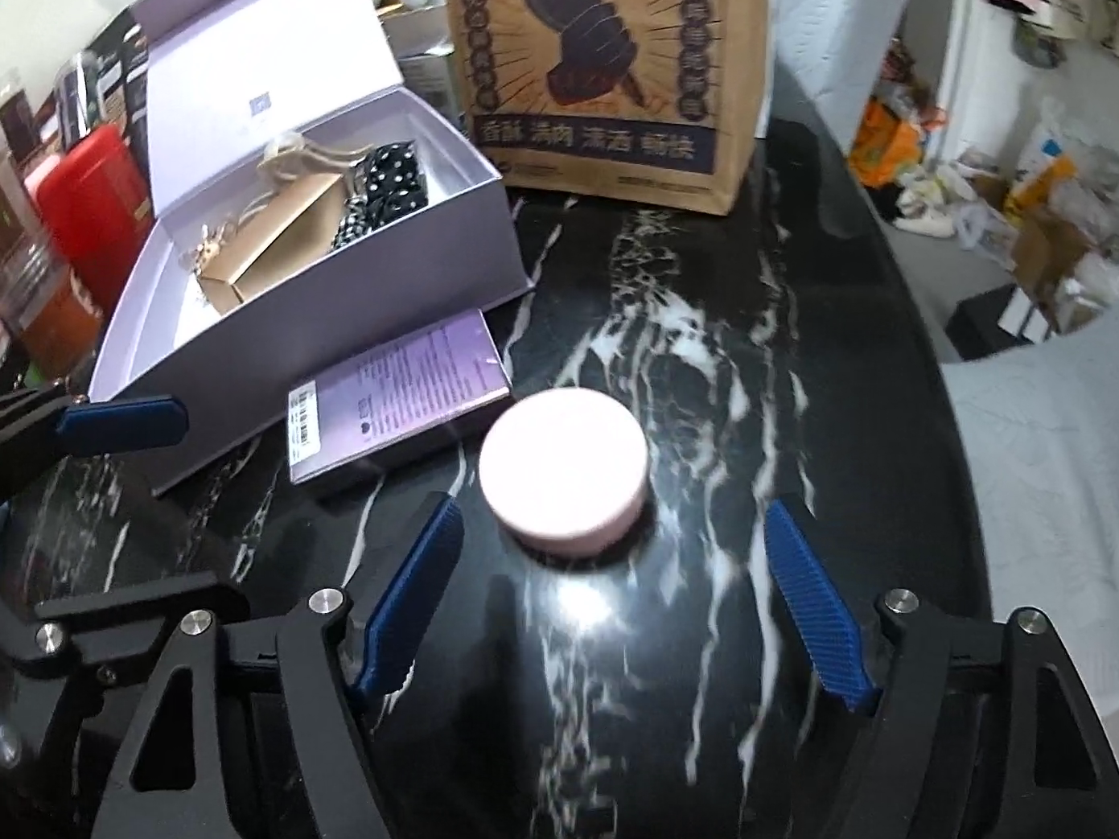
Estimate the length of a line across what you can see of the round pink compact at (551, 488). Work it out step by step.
True size ≈ 5.0 cm
Endpoints: (513, 535), (622, 404)
Size in pixels = sqrt((622 - 513)^2 + (535 - 404)^2) = 170 px
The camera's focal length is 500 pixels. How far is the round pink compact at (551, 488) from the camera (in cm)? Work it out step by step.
Distance from the camera = focal length * true size / size in pixels = 500 * 5.0 / 170 = 14.7 cm
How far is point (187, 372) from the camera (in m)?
0.144
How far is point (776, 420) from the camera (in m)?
0.168
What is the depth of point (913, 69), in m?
1.562
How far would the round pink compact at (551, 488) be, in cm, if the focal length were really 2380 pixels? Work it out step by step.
Distance from the camera = focal length * true size / size in pixels = 2380 * 5.0 / 170 = 70.0 cm
